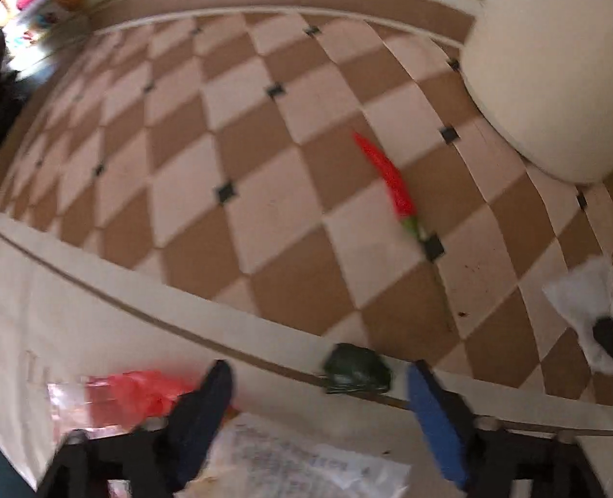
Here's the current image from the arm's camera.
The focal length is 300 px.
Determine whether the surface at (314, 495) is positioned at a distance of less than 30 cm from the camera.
Yep.
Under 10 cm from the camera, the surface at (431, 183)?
Nope.
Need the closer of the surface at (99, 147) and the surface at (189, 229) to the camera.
surface at (189, 229)
